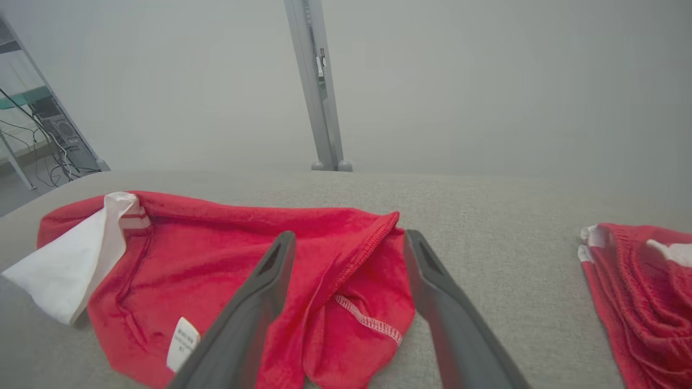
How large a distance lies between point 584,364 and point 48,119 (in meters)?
1.990

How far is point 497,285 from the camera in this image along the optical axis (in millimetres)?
209

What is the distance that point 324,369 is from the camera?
0.524ft

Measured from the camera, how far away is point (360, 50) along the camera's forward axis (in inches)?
21.46

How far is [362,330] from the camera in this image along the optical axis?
0.182 meters

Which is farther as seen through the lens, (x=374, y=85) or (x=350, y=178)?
(x=374, y=85)

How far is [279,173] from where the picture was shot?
0.434 metres

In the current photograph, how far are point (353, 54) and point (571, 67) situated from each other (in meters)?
0.399

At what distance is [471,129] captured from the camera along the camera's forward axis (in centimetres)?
57.0

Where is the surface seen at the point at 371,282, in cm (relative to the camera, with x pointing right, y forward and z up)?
(2.0, 20.7, -6.9)

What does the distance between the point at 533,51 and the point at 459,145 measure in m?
0.212

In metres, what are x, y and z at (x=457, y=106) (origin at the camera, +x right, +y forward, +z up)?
(0.232, 0.551, 0.179)

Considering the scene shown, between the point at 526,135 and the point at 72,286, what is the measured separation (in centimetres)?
71.2

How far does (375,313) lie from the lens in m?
0.190

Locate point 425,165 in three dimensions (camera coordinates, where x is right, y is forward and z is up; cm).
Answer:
(19.5, 64.8, 6.7)

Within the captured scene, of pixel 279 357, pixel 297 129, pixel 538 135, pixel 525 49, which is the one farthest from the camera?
pixel 297 129

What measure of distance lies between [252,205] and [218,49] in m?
0.487

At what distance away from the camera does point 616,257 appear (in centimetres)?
19.2

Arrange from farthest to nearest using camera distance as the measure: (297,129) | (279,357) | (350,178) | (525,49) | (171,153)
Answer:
(171,153)
(297,129)
(525,49)
(350,178)
(279,357)

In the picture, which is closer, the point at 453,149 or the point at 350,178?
the point at 350,178

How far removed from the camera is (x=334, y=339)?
0.182 metres

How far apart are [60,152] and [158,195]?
1.738m

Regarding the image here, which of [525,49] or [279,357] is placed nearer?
[279,357]
